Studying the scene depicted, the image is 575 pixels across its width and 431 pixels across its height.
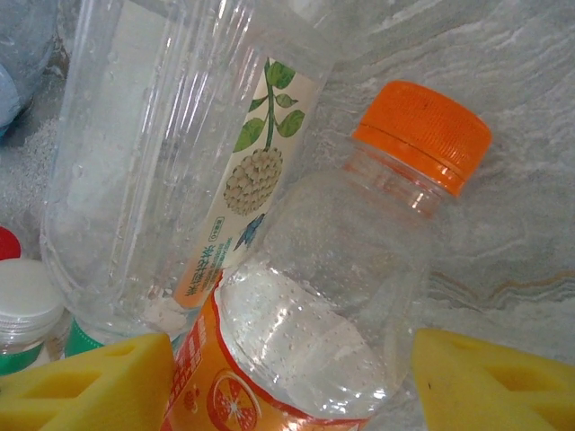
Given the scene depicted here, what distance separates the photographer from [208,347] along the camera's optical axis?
84 millimetres

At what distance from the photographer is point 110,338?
0.374 feet

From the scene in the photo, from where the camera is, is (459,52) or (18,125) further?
(18,125)

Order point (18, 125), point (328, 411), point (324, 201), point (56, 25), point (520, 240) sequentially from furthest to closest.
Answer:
point (18, 125), point (56, 25), point (324, 201), point (520, 240), point (328, 411)

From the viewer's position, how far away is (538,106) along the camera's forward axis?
0.303 ft

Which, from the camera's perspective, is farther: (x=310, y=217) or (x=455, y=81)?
(x=310, y=217)

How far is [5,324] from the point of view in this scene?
0.16 metres

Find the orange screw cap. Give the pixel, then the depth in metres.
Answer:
[424, 133], 0.075 metres

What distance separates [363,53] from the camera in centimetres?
11.4

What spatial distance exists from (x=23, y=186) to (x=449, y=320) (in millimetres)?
256

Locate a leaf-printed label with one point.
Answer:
(269, 139)

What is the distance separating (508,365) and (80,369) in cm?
8.7

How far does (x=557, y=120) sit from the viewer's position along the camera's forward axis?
9.1cm

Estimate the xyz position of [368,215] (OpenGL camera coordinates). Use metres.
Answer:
(0.027, 0.000, -0.117)

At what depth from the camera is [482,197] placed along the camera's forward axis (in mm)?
100

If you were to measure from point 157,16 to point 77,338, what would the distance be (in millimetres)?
106

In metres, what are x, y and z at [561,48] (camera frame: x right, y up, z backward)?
(0.070, 0.043, -0.089)

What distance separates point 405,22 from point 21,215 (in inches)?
9.92

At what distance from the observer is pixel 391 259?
0.11 m
